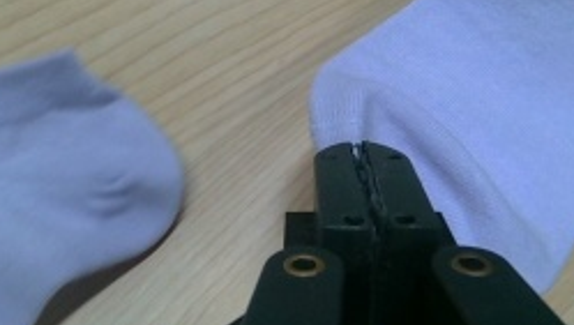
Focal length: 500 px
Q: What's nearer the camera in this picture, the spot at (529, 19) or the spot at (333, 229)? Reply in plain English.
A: In the comparison between the spot at (529, 19) and the spot at (333, 229), the closer to the camera is the spot at (333, 229).
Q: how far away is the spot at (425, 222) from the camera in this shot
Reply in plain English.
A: Measured from the camera, the spot at (425, 222) is 3.0 in away.
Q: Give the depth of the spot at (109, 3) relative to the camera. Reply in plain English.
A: In this image, the depth of the spot at (109, 3) is roughly 7.3 in.
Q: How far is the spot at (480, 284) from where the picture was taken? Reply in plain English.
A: The z-distance from the camera to the spot at (480, 284) is 2.6 in.
